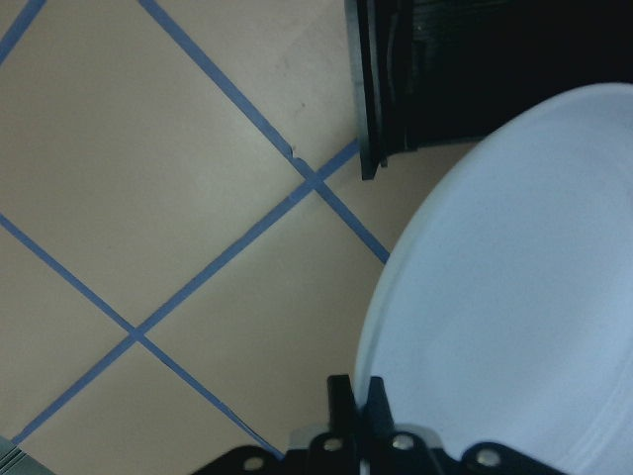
More than 0.68 meters between the camera and the surface at (33, 193)?
Nope.
Give an estimate of the distance between the surface at (33, 193) and the surface at (492, 332).
Measured point to point, the surface at (33, 193) and the surface at (492, 332) are 0.380 meters apart.
Could you tell me how far apart the surface at (191, 189) and the surface at (491, 394) really are?
The Euclidean distance from the surface at (191, 189) to the surface at (491, 394) measures 0.272 meters.
